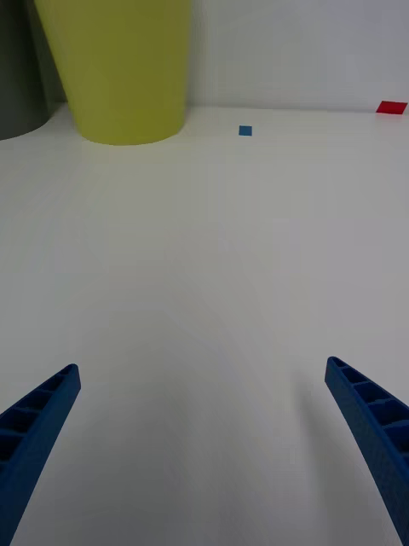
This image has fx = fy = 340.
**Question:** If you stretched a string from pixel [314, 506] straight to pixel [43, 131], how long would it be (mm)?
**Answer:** 530 mm

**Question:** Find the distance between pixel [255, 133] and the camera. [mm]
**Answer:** 488 mm

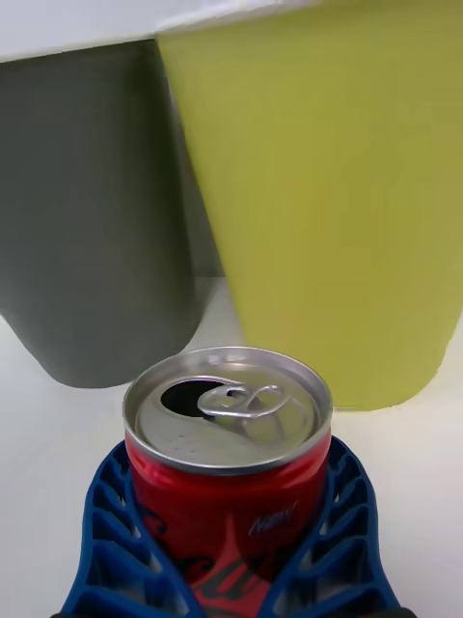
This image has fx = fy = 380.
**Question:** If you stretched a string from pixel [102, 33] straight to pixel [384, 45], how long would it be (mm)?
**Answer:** 286 mm

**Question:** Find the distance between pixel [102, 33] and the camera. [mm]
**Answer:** 313 mm

